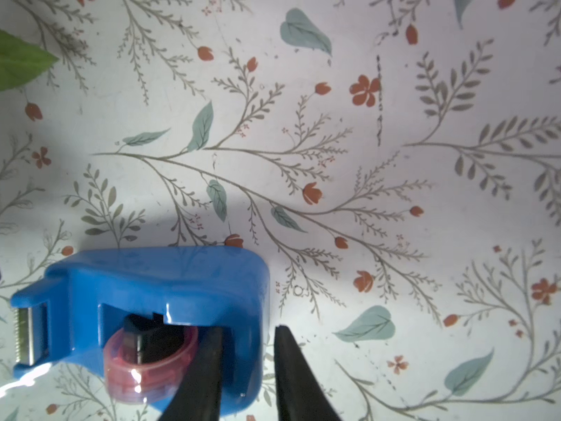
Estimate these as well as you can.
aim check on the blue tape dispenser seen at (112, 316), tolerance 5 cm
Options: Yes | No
No
